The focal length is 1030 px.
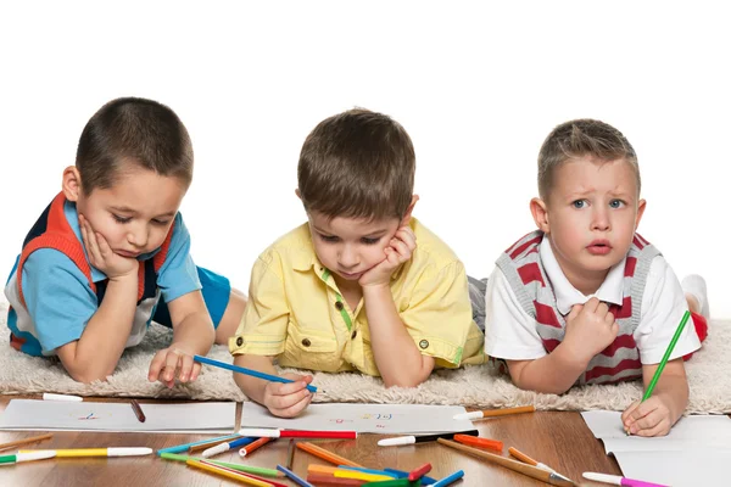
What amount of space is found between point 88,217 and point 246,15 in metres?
2.17

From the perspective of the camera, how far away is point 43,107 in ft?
12.8

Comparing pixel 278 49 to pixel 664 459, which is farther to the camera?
pixel 278 49

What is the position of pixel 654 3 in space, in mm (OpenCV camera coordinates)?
(1080, -898, 3859)

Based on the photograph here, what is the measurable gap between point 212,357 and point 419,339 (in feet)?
1.53

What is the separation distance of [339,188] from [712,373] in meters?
0.81

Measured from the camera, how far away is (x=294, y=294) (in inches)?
74.4

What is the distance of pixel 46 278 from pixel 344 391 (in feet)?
1.88

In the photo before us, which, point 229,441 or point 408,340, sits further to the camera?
point 408,340

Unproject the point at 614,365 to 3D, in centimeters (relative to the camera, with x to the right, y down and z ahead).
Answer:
(45, 22, 187)

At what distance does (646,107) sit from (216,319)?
2.15 metres

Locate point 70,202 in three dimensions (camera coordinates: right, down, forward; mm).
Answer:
(-549, -76, 1921)

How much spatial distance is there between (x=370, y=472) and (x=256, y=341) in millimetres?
519

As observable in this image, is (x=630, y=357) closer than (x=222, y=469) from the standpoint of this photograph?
No

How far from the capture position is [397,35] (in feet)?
12.5

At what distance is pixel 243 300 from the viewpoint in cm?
239

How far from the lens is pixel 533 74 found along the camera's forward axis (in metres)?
3.87

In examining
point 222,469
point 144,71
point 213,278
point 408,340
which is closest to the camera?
point 222,469

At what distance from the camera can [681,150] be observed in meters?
3.80

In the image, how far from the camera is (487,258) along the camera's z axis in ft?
11.3

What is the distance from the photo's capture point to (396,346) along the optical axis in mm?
1805

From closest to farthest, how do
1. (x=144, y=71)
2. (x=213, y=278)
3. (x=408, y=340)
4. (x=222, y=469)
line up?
(x=222, y=469)
(x=408, y=340)
(x=213, y=278)
(x=144, y=71)

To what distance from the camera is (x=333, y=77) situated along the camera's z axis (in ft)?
12.5
